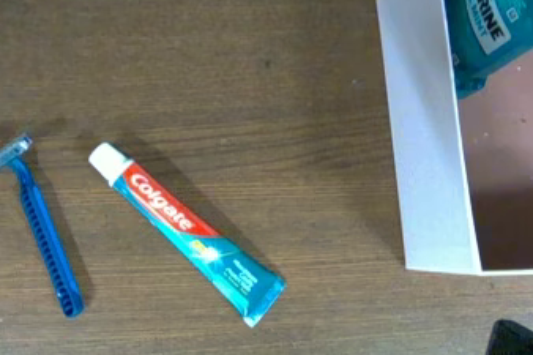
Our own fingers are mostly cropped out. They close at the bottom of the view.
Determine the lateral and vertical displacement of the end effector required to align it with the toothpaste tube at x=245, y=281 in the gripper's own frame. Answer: Right by 0.3 centimetres / down by 12.8 centimetres
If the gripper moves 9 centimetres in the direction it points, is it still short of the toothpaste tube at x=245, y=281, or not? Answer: Yep
